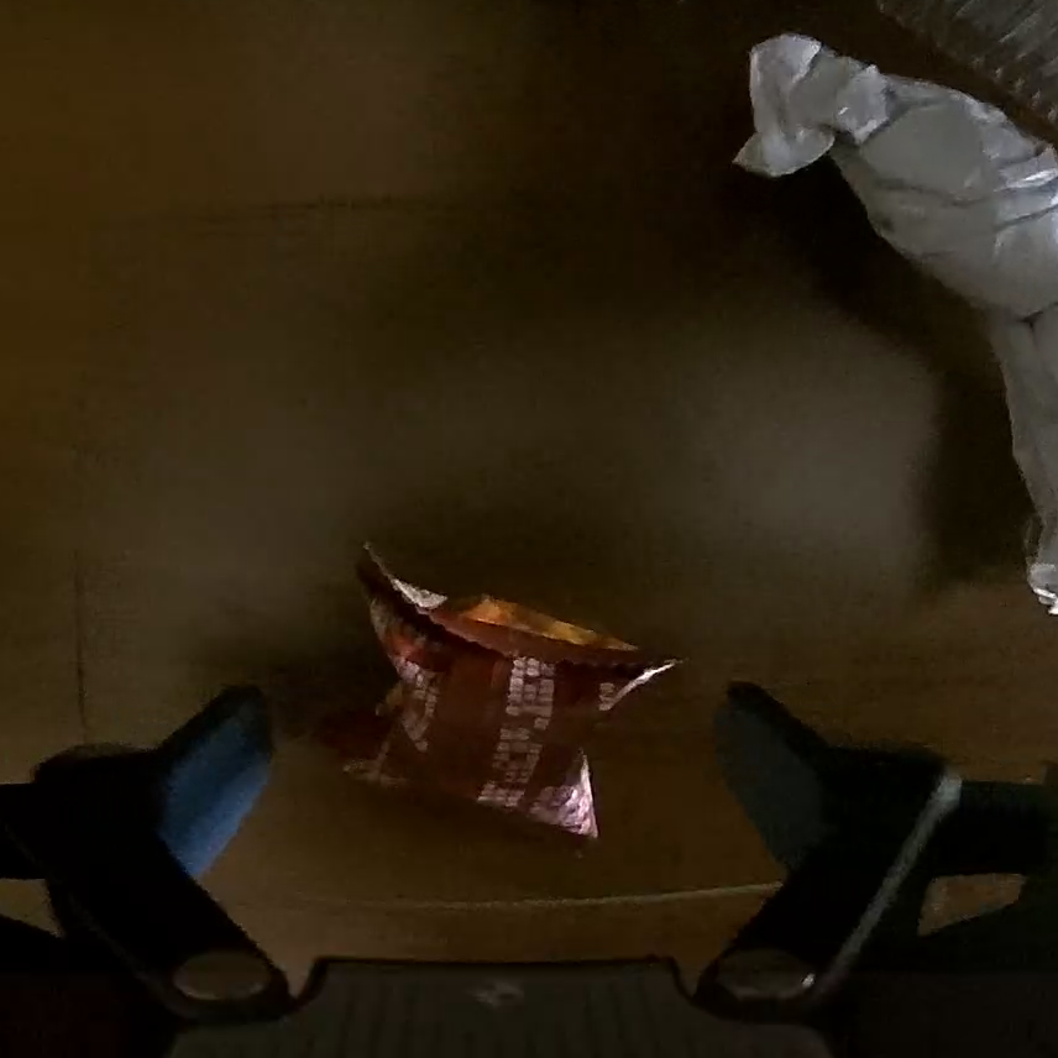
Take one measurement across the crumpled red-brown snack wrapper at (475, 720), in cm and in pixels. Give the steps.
True span ≈ 3.9 cm
Opposite edges: (447, 797), (518, 605)
Span in pixels = √((518 - 447)² + (797 - 605)²) = 205 px
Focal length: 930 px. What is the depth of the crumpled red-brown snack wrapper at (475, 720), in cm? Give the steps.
Distance from the camera = focal length · true span / span in pixels = 930 · 3.9 / 205 = 17.7 cm
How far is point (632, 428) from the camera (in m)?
0.175
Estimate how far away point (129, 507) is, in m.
0.169
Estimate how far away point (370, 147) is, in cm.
17.3
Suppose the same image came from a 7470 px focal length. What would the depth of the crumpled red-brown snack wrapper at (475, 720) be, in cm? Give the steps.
Distance from the camera = focal length · true span / span in pixels = 7470 · 3.9 / 205 = 142.1 cm
